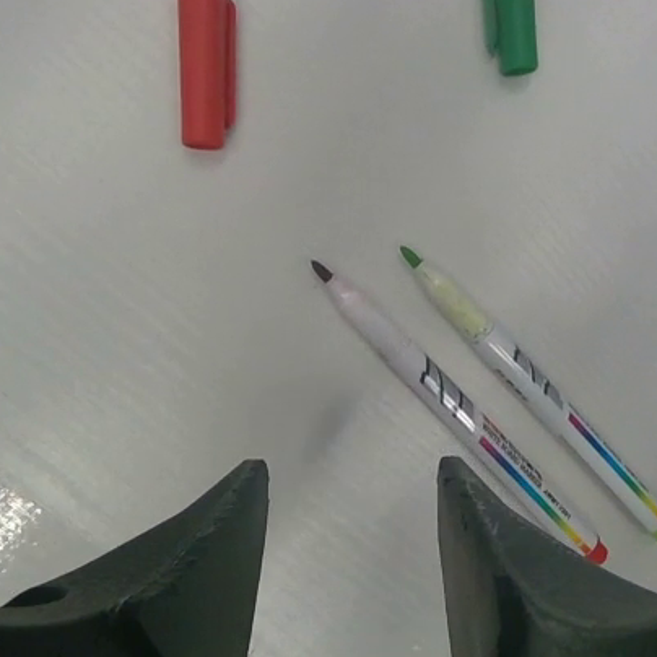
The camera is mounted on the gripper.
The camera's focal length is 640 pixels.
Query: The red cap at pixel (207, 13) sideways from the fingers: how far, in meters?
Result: Around 0.036 m to the left.
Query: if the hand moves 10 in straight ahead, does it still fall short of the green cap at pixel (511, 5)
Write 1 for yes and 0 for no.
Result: 0
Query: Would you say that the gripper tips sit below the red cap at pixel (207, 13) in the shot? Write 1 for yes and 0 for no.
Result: 1.
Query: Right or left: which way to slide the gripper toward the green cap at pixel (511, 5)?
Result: The answer is right.
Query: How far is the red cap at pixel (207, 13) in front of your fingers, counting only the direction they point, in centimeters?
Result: 8.9 cm more.
